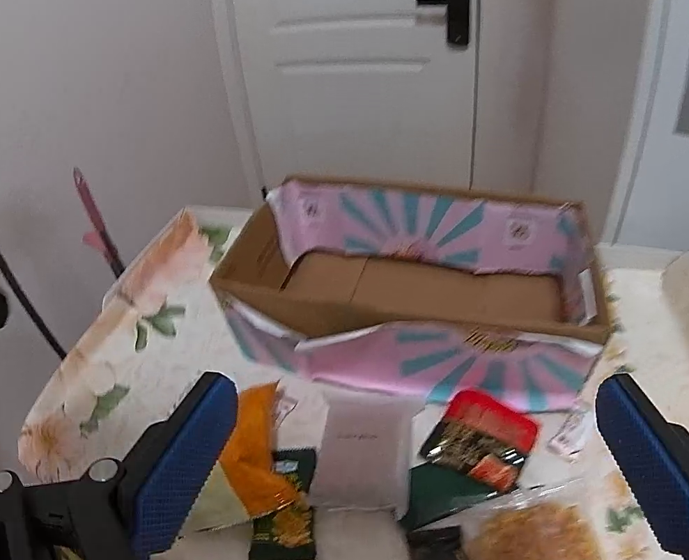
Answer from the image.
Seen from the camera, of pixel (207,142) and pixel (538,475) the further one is pixel (207,142).
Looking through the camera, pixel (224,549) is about 27cm away.
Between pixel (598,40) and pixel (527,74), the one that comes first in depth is pixel (598,40).
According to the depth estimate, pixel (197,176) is 128cm from the camera.
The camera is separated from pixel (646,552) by 21cm.
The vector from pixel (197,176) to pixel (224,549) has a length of 120cm.
